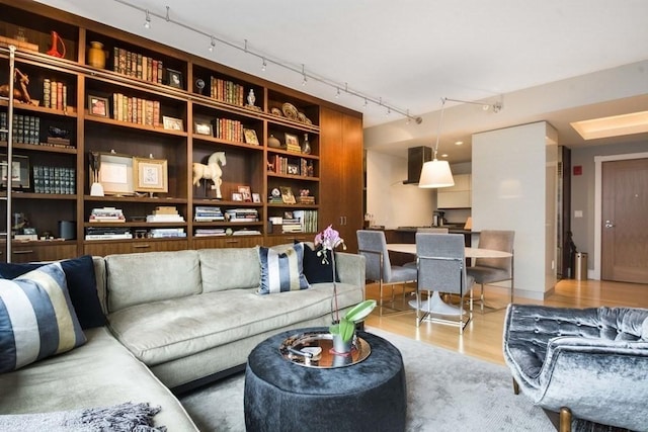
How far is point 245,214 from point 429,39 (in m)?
2.63

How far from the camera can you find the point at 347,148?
16.4 ft

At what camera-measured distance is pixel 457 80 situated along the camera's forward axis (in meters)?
3.89

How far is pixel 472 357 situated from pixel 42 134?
3.93m

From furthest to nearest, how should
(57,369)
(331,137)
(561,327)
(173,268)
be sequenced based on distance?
(331,137)
(173,268)
(561,327)
(57,369)

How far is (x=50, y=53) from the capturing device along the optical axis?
2672mm

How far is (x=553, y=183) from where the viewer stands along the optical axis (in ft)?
15.5

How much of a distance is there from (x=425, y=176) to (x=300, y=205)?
5.45 feet

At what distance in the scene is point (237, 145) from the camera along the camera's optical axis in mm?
3803

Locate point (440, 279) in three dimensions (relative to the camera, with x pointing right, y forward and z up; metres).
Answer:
(1.14, 3.27, -0.62)

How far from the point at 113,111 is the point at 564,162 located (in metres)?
6.79

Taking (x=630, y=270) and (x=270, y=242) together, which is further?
(x=630, y=270)

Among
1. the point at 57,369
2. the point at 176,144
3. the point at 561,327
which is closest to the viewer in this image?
the point at 57,369

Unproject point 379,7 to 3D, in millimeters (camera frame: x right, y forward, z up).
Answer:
(421, 2566, 1592)

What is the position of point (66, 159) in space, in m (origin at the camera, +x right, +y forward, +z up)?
(-2.26, 2.95, 0.50)

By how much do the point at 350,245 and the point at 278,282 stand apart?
2522 mm

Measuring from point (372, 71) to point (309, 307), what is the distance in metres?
2.67

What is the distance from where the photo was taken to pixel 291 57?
11.3 feet

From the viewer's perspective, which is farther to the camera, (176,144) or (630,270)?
(630,270)

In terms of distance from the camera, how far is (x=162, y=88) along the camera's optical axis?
319 cm

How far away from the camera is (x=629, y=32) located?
288 cm

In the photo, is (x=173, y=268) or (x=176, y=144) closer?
(x=173, y=268)

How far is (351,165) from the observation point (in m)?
5.05
